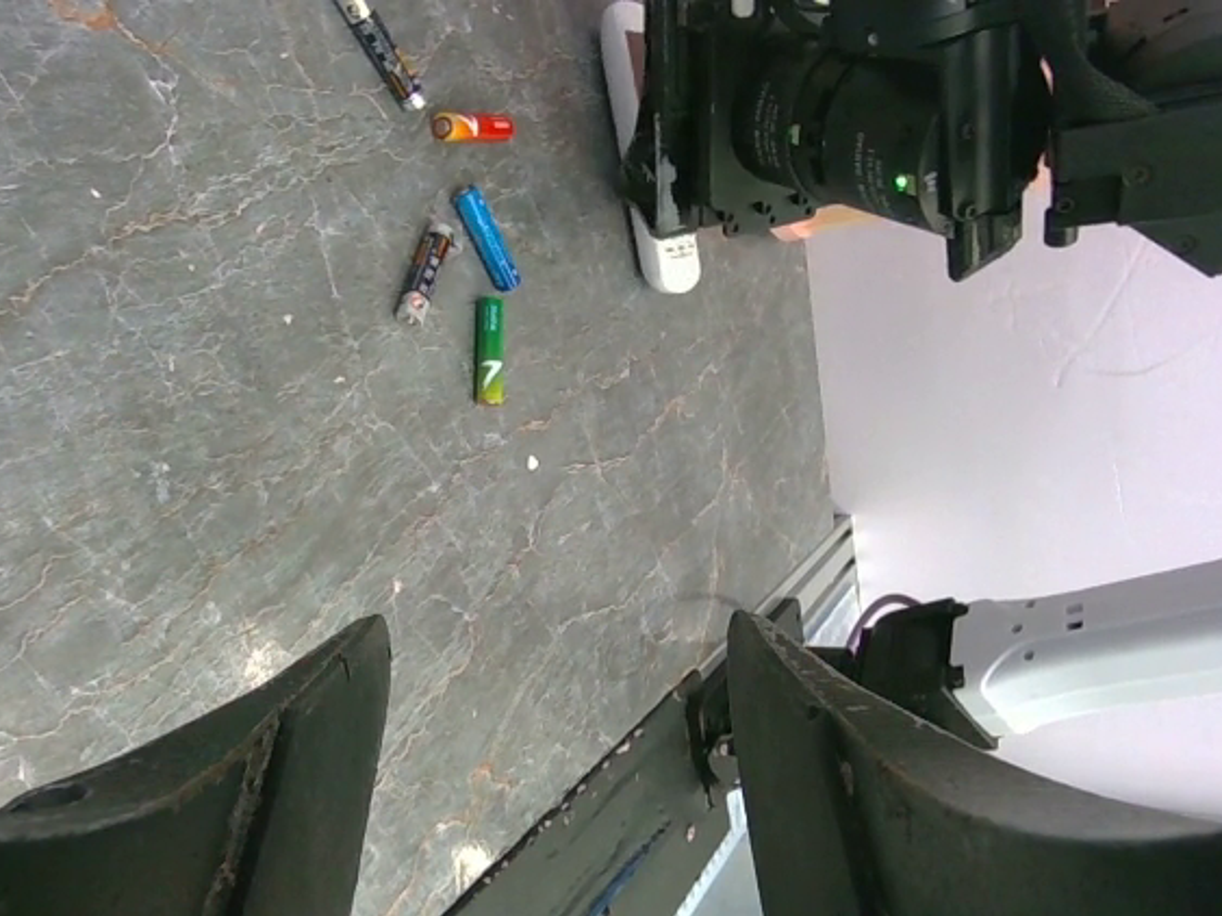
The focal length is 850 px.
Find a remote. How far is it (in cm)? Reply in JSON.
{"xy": [669, 261], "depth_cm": 45.9}
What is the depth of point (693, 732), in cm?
49.6
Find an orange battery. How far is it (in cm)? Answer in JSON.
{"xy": [452, 129], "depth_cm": 32.0}
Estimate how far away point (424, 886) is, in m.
0.306
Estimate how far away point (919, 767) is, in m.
0.081
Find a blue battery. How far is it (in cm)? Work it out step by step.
Position in the image: (480, 226)
Opposite edges: (462, 190), (512, 289)
Span in pixels = √((512 - 462)² + (289 - 190)²) = 111 px
Physical span ≈ 4.3 cm
Depth = focal length × physical span / span in pixels = 850 × 4.3 / 111 = 32.9 cm
